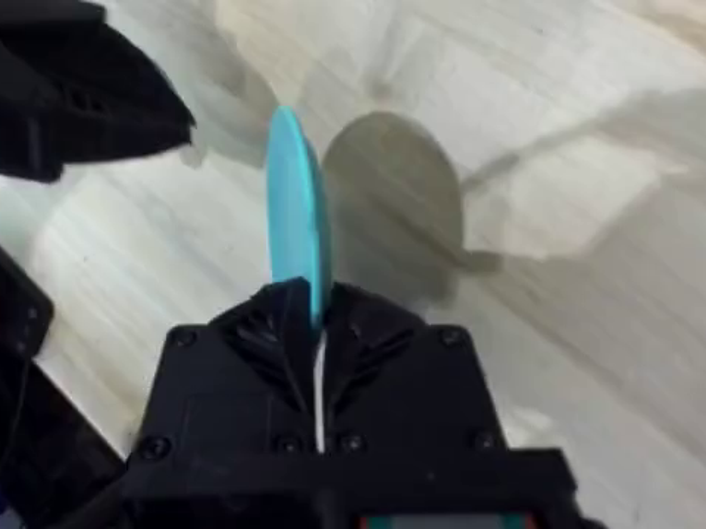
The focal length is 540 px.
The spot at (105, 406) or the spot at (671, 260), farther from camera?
Probably the spot at (105, 406).
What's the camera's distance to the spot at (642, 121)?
Looks like 9.3 in.
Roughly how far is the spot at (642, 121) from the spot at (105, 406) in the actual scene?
I get 16.6 in.
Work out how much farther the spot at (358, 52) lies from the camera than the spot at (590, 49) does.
Looks like 1.7 in.
